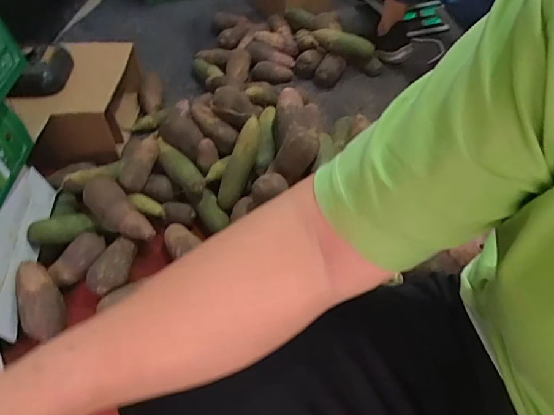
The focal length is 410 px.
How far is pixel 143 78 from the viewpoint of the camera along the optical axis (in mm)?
1280

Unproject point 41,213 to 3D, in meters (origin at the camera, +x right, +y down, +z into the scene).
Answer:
(-0.521, 0.014, 0.884)

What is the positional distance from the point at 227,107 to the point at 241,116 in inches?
1.78

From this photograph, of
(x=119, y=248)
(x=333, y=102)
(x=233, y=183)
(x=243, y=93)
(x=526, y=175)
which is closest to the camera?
(x=526, y=175)

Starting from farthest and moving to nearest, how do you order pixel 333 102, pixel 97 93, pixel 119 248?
1. pixel 97 93
2. pixel 333 102
3. pixel 119 248

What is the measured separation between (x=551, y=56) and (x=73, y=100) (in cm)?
148.7

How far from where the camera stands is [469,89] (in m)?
0.205

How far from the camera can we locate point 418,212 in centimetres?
22.3

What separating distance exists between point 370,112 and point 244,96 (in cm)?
40.9

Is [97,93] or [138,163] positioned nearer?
[138,163]

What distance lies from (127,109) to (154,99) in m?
0.097

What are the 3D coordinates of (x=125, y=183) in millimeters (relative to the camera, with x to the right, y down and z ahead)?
(-341, -55, 912)

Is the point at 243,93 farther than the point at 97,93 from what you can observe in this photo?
No

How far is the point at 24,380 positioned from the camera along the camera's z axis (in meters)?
0.202

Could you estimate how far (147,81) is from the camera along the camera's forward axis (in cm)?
129.2

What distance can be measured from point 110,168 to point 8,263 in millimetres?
283

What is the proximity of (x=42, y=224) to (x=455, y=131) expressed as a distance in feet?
2.797

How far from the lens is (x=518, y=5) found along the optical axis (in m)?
0.198

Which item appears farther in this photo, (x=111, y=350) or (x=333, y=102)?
(x=333, y=102)

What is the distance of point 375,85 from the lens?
1.285m

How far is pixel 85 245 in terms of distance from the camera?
0.823 metres

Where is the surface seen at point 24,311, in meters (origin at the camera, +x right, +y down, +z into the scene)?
(-0.452, 0.186, 0.716)

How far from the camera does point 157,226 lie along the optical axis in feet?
3.025
